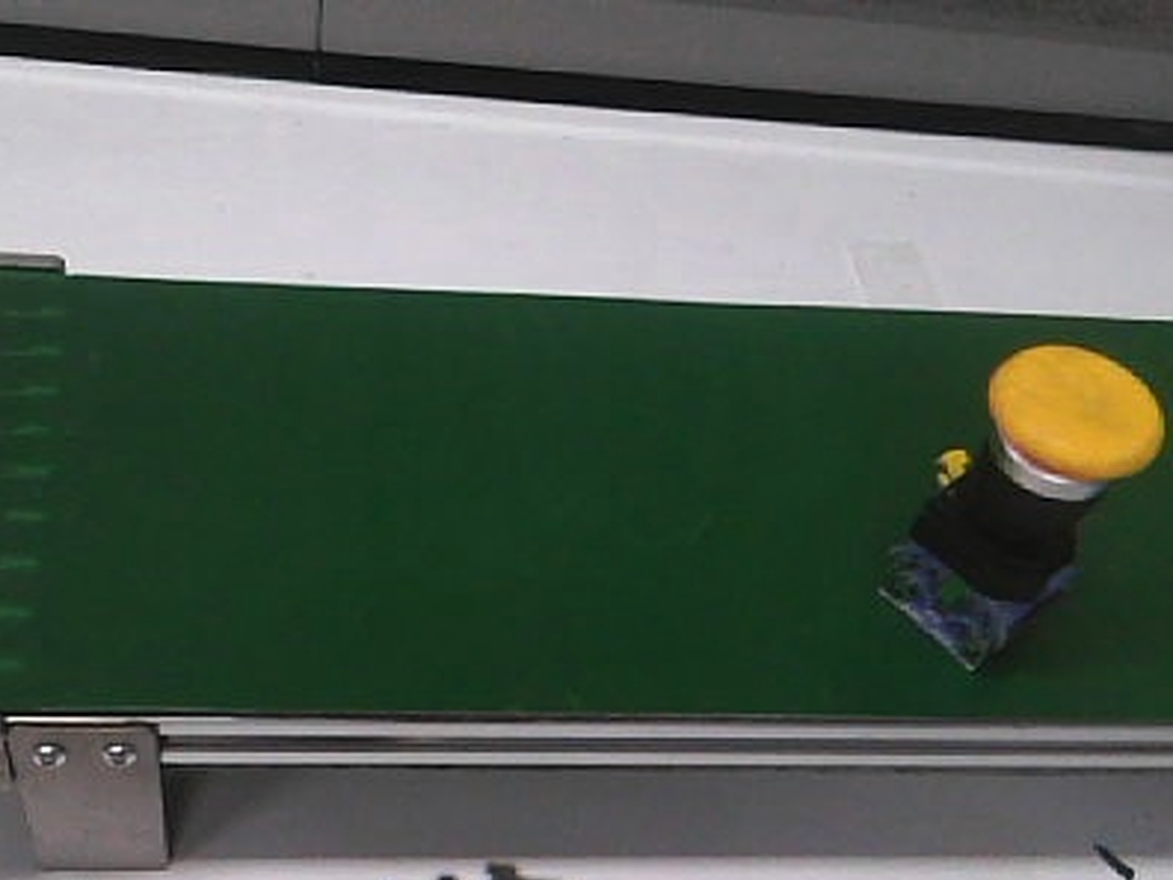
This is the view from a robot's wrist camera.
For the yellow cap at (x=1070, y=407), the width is 1.4 inches.
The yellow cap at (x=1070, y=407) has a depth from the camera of 12.9 inches.
